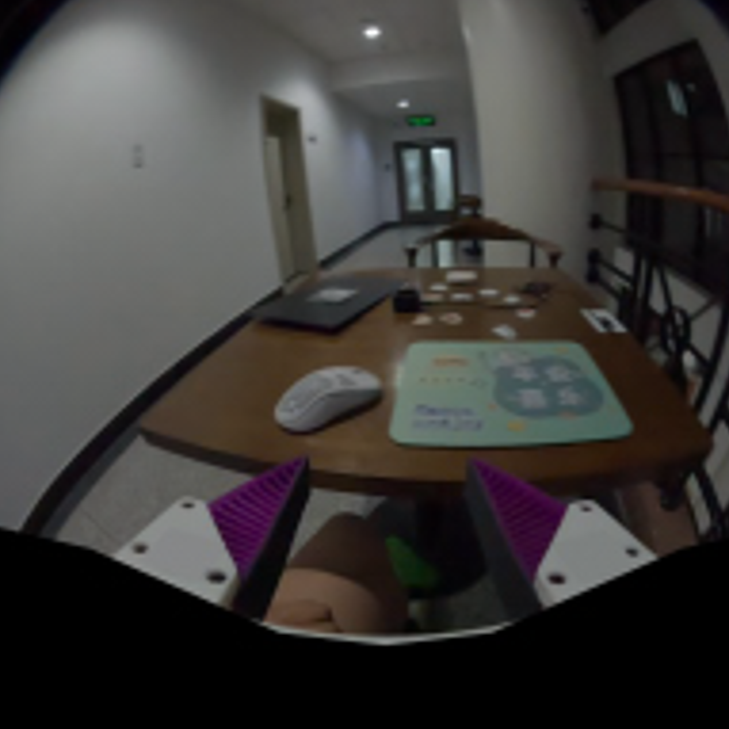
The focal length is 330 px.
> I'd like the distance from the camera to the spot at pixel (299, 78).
285 cm.
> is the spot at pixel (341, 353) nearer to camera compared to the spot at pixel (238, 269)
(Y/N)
Y.
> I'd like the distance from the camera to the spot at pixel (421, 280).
76 cm.
